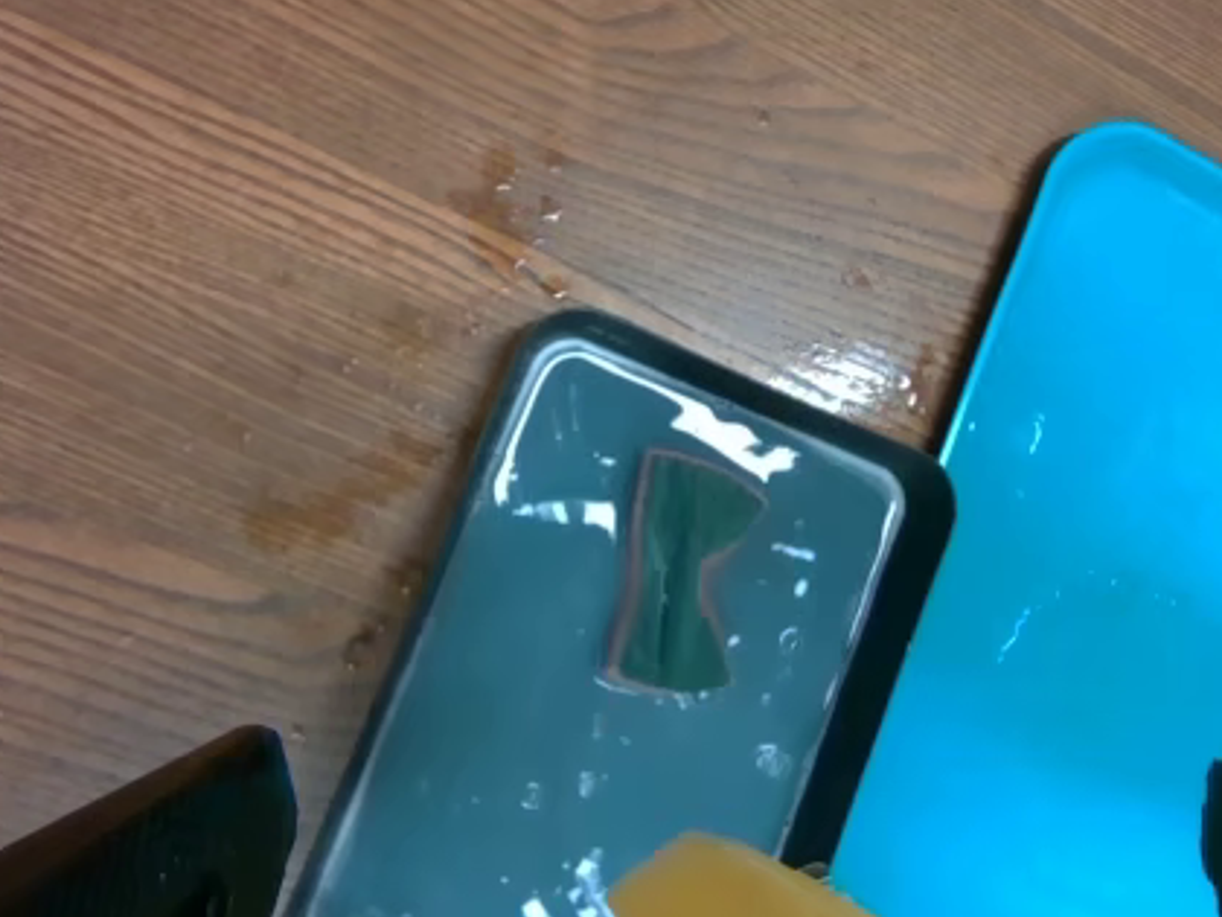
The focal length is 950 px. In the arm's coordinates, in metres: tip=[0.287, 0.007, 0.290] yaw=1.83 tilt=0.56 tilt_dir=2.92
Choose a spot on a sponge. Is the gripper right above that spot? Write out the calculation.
Sponge: at (682, 580)
Where the gripper would land: (541, 548)
Error right in the picture ≈ 0.057 m
Error up in the picture ≈ -0.014 m
Picture right, in the arm's axes = (cos(yaw), sin(yaw)) = (cos(1.83), sin(1.83)) = (-0.256, 0.967)
Picture up, in the arm's axes = (-sin(yaw), cos(yaw)) = (-0.967, -0.256)
Move = error right × picture right + error up × picture up = 0.057 × (-0.256, 0.967) + (-0.014) × (-0.967, -0.256) = (-0.001, 0.059) m
Goal = tip + move = (0.287, 0.007) + (-0.001, 0.059) = (0.286, 0.066) m
Distance to move = √((-0.001)² + 0.059²) = 0.059 m
Lined up (within 0.02 m)? 0.059 ≥ 0.02, so no
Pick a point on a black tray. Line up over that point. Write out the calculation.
Black tray: at (443, 767)
Where the gripper would land: (541, 548)
Error right in the picture ≈ -0.035 m
Error up in the picture ≈ -0.085 m
Picture right, in the arm's axes = (cos(yaw), sin(yaw)) = (cos(1.83), sin(1.83)) = (-0.256, 0.967)
Picture up, in the arm's axes = (-sin(yaw), cos(yaw)) = (-0.967, -0.256)
Move = error right × picture right + error up × picture up = -0.035 × (-0.256, 0.967) + (-0.085) × (-0.967, -0.256) = (0.091, -0.012) m
Goal = tip + move = (0.287, 0.007) + (0.091, -0.012) = (0.378, -0.005) m
Distance to move = √(0.091² + (-0.012)²) = 0.092 m
Lined up to begin with (within 0.02 m)? 0.092 ≥ 0.02, so no
